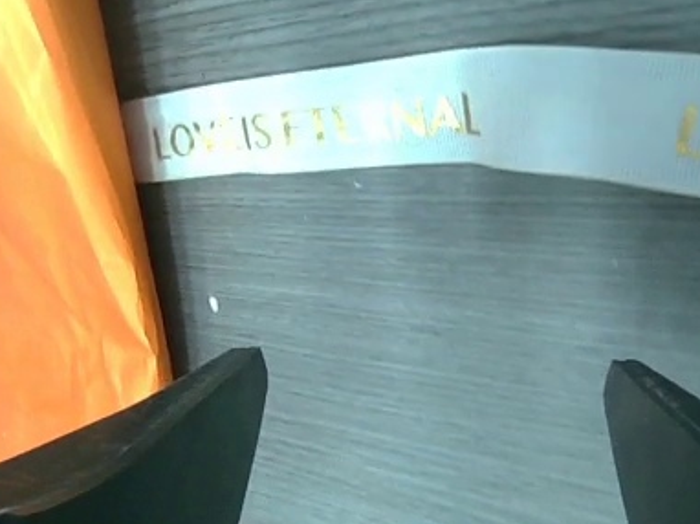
In the comparison between the surface at 99,349 and the surface at 523,141, the closer to the camera is the surface at 523,141.
The surface at 451,389 lies at roughly 7.8 inches from the camera.
Between the surface at 592,206 and the surface at 292,396, the lens is nearest to the surface at 592,206.
The depth at the surface at 125,193 is 8.9 inches.
In camera coordinates, the surface at 504,297 has a depth of 6.9 inches.
The distance from the surface at 292,396 to the surface at 523,141 is 4.9 inches.
